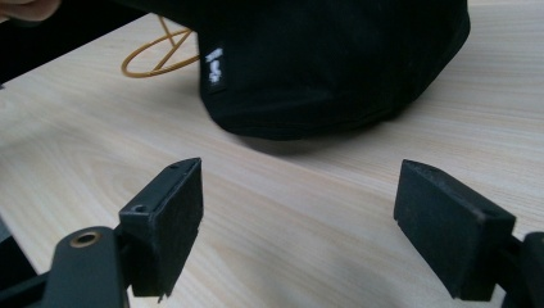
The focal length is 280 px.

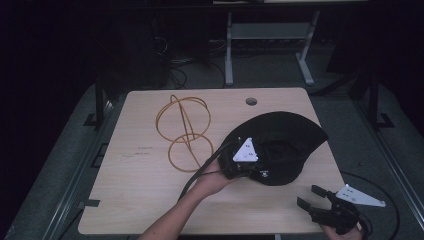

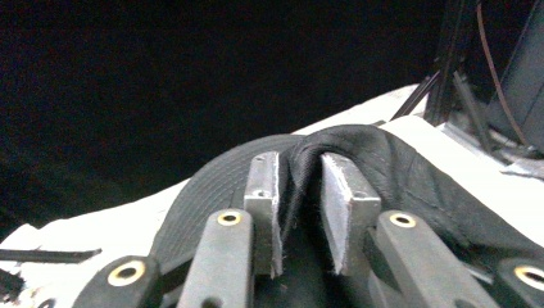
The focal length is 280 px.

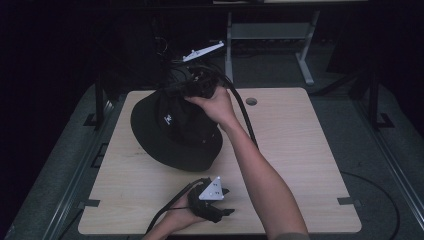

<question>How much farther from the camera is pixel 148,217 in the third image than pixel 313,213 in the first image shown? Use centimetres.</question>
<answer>110.7</answer>
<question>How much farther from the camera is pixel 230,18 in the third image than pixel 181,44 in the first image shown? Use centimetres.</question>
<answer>48.8</answer>
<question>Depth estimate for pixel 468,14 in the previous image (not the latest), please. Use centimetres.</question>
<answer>108.3</answer>
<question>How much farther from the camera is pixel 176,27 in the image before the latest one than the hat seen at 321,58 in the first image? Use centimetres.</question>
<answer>73.1</answer>
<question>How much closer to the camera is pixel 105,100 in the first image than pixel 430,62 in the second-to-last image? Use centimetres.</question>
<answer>98.2</answer>
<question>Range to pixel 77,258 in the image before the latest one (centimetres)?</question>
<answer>116.8</answer>
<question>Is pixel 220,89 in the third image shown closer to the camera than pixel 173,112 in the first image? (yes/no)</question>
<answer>no</answer>
